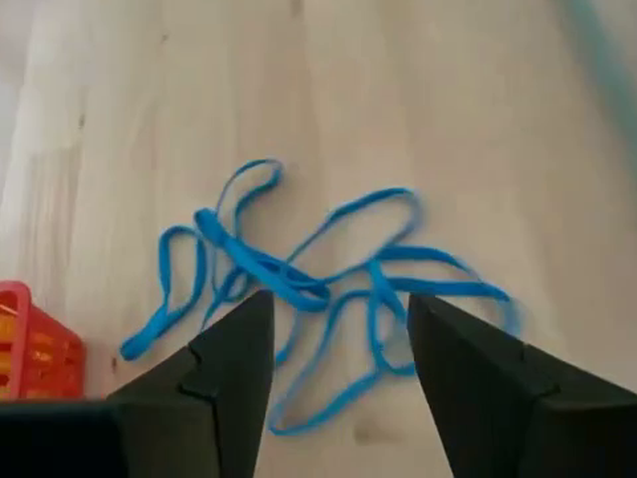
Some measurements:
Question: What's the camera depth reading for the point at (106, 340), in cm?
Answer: 20.6 cm.

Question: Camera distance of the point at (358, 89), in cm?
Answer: 24.2 cm.

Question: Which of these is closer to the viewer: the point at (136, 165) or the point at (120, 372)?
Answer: The point at (120, 372).

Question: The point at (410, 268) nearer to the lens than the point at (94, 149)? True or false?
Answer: True.

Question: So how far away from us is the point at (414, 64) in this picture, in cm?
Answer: 24.5 cm.

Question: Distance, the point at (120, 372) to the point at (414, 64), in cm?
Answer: 22.4 cm.

